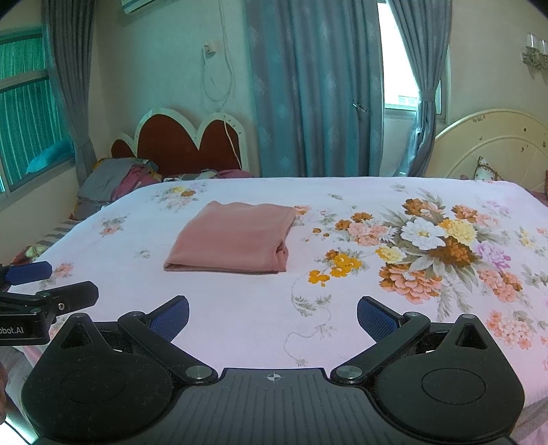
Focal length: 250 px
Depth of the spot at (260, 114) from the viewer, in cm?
163.7 centimeters.
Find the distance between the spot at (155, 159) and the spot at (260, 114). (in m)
1.045 meters.
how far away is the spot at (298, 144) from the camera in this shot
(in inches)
66.3 inches.
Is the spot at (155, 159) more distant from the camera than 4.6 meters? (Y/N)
N.
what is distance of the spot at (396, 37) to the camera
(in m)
1.135 meters.
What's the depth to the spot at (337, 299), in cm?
40.6 centimeters.
